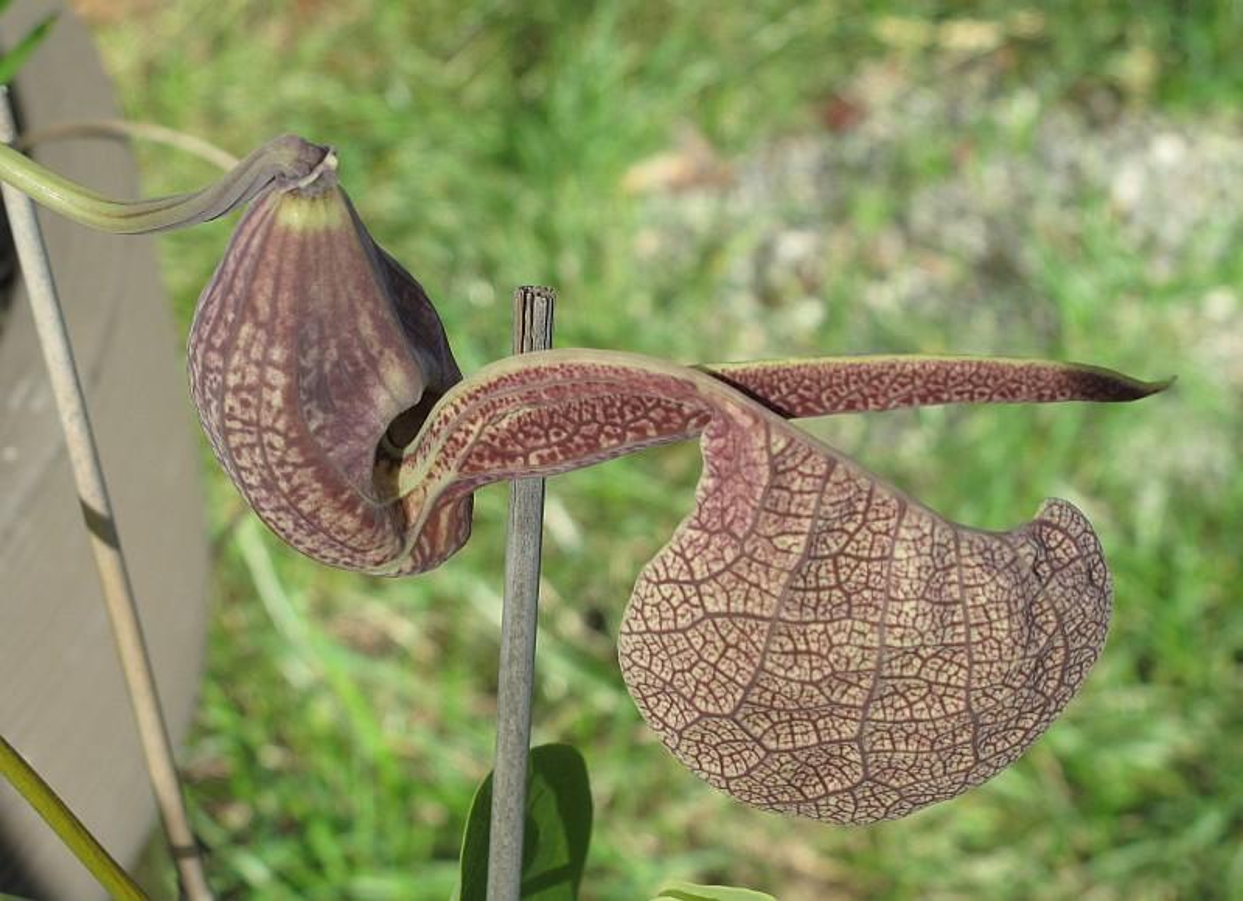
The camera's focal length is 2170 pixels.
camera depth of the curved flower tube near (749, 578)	25.7 cm
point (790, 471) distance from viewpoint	25.1 cm
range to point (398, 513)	28.1 cm
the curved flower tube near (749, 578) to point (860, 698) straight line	2.1 cm
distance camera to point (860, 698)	26.2 cm
